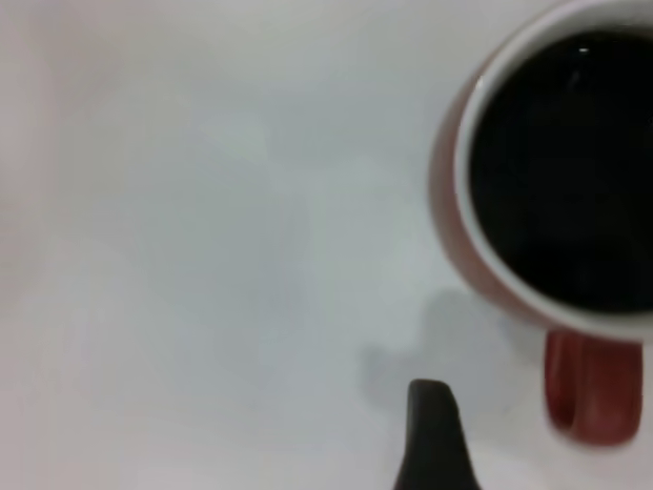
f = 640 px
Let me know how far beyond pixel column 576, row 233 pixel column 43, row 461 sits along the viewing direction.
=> Around 42 millimetres
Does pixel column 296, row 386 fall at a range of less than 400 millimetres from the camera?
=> Yes
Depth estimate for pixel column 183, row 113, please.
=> Around 272 millimetres
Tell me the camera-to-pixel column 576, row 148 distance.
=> Around 248 millimetres
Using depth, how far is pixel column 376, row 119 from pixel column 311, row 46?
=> Around 40 millimetres
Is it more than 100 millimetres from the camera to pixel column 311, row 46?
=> Yes
